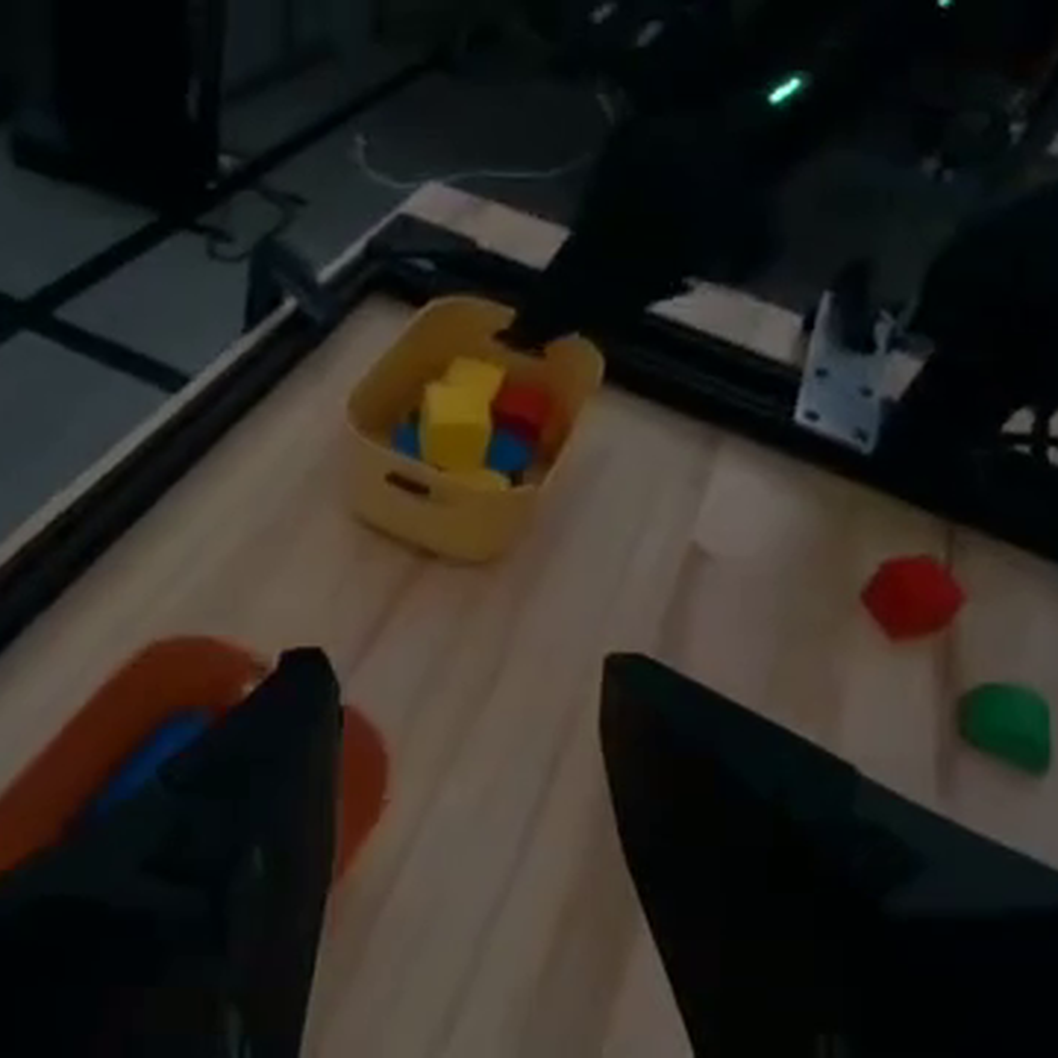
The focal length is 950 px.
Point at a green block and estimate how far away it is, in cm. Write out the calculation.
Position in the image: (1000, 706)
Edges: (1005, 686), (1005, 759)
Size in the image = 759 − 686 = 73 px
True size ≈ 3.4 cm
Distance from the camera = focal length × true size ÷ size in the image = 950 × 3.4 ÷ 73 = 44.2 cm
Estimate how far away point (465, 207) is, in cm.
75.9
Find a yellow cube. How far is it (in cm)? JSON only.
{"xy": [454, 421], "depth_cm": 45.6}
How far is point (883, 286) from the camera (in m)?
0.672
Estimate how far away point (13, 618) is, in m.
0.395
